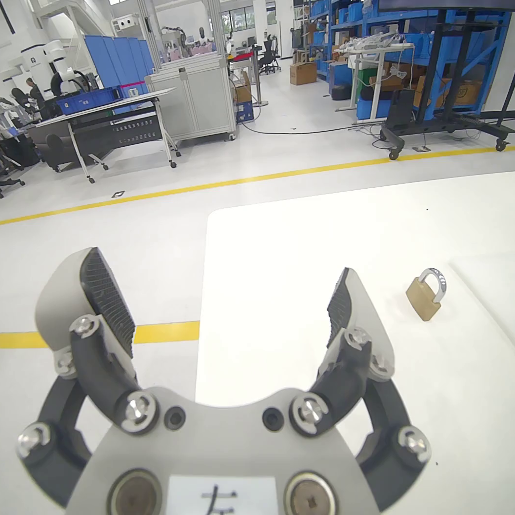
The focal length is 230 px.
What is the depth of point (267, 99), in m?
3.924
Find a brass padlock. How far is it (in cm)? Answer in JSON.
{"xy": [424, 298], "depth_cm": 26.9}
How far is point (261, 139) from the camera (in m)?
2.662
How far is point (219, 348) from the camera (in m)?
0.304
